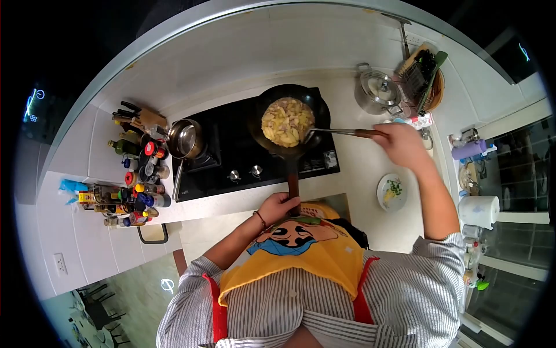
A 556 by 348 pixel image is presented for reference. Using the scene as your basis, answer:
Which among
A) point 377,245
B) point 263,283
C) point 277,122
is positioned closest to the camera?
point 263,283

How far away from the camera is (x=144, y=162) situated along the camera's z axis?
689mm

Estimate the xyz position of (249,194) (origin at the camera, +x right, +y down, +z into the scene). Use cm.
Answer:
(-16.6, 3.6, 74.3)

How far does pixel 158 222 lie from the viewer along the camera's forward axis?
755 millimetres

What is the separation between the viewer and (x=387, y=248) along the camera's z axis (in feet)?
2.429

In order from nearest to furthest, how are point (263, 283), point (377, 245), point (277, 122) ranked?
point (263, 283)
point (277, 122)
point (377, 245)

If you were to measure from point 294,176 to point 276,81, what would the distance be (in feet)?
1.688

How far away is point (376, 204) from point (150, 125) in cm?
113.7

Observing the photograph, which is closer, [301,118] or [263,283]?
[263,283]

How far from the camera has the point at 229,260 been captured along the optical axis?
1.308ft

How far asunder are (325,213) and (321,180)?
189 mm

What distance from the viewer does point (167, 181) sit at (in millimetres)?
775

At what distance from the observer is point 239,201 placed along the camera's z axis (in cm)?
74.9

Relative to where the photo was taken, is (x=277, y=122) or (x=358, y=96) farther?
(x=358, y=96)

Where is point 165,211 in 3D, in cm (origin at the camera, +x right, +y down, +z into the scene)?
(-63.2, 12.7, 75.5)

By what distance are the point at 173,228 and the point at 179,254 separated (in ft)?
3.286

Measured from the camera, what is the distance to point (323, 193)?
0.746 m

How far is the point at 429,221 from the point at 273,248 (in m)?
0.352

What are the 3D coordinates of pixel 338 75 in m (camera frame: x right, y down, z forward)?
(0.239, -0.541, 0.734)

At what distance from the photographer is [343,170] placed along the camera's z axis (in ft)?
2.474

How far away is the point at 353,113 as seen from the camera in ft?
2.684

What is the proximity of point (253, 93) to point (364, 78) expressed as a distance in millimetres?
532

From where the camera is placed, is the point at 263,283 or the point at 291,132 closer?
the point at 263,283
